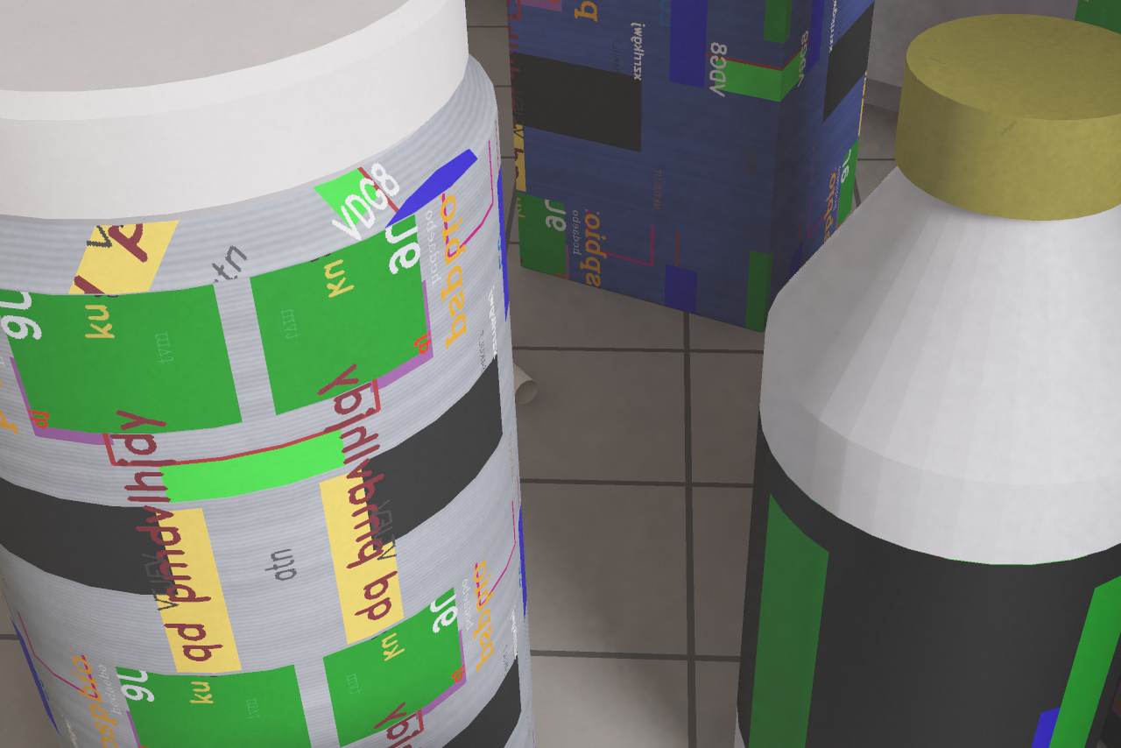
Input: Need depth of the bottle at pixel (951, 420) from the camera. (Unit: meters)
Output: 0.170 metres
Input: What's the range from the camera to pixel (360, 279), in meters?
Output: 0.152 metres
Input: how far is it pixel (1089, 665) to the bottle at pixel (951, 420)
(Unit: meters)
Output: 0.050 metres
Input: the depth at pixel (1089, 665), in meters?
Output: 0.195 metres
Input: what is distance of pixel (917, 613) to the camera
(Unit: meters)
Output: 0.186 metres
